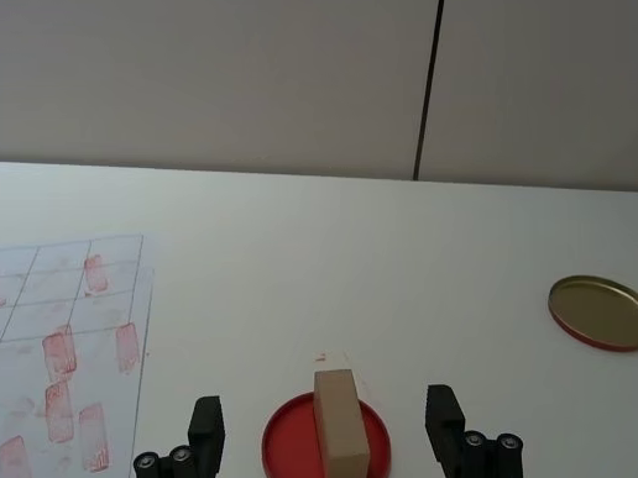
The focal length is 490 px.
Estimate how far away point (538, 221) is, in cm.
38.3
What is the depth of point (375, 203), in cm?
40.0
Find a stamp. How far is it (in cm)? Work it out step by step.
Position in the image: (341, 430)
Edge pixels: (318, 432), (365, 425)
Size in the image = √((365 − 318)² + (432 − 425)²) = 48 px
True size ≈ 2.1 cm
Distance from the camera = focal length × true size ÷ size in the image = 490 × 2.1 ÷ 48 = 21.4 cm
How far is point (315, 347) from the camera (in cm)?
30.1
